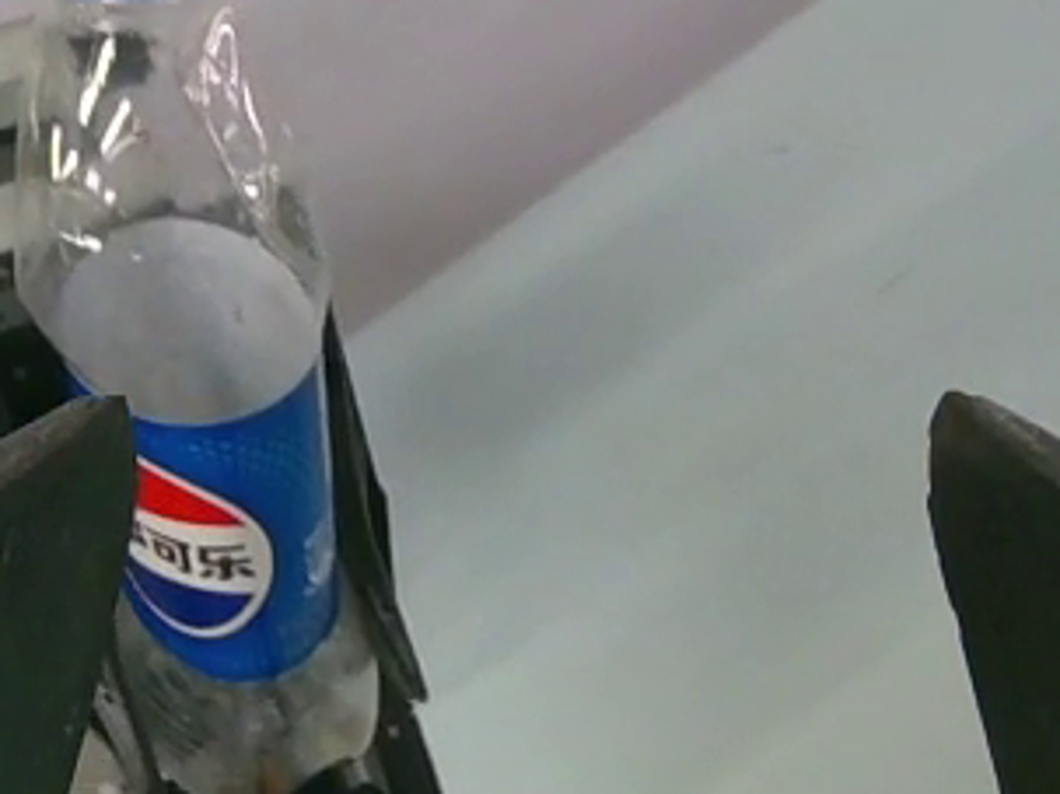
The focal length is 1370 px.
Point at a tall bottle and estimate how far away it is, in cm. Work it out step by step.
Position in the image: (169, 257)
Edges: (65, 358), (326, 289)
Size in pixels = sqrt((326 - 65)^2 + (358 - 289)^2) = 270 px
Real size ≈ 4.9 cm
Depth = focal length * real size / size in pixels = 1370 * 4.9 / 270 = 24.9 cm
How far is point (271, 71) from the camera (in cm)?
86.1
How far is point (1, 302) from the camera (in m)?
0.33
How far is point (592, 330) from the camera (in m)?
0.79
